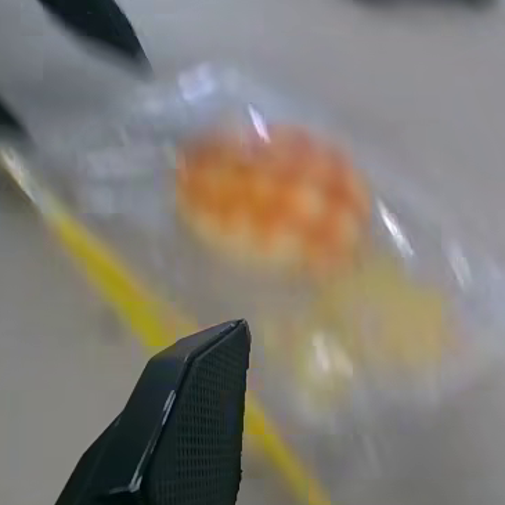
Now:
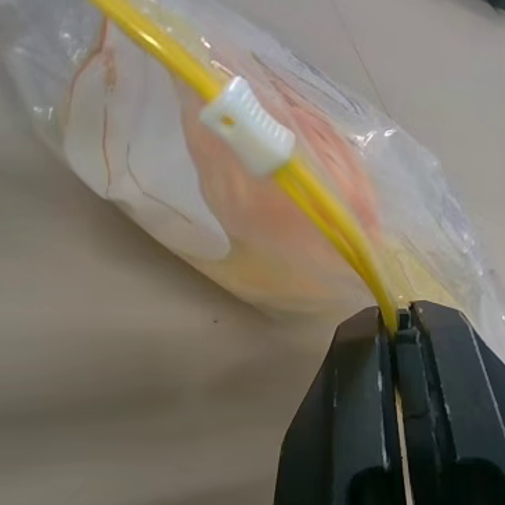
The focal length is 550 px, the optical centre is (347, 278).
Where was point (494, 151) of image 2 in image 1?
[481, 118]
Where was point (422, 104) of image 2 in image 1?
[408, 102]
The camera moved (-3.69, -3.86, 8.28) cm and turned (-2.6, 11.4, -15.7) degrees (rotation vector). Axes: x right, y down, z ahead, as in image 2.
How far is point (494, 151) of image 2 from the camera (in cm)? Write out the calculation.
In image 1: (481, 118)
Lens distortion: small
Without the rotation = (481, 118) rotated by (2.6, -11.4, 15.7) degrees = (412, 124)
Shift in x = 412 - 494 = -82 px
Pixels from centre = 412 - 347 = 65 px
Depth = (focal length * move right - pixels from centre * move ahead) / shift = (550 * (-3.69) - 65 * 8.28) / (-82) = (-2029.5 - 538.2) / (-82) = -2567.7 / (-82) = 31.3 cm
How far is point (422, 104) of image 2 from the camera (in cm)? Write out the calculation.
In image 1: (408, 102)
Lens distortion: small
Without the rotation = (408, 102) rotated by (2.6, -11.4, 15.7) degrees = (349, 85)
Shift in x = 349 - 422 = -73 px
Pixels from centre = 349 - 347 = 2 px
Depth = (focal length * move right - pixels from centre * move ahead) / shift = (550 * (-3.69) - 2 * 8.28) / (-73) = (-2029.5 - 16.56) / (-73) = -2046.06 / (-73) = 28.0 cm
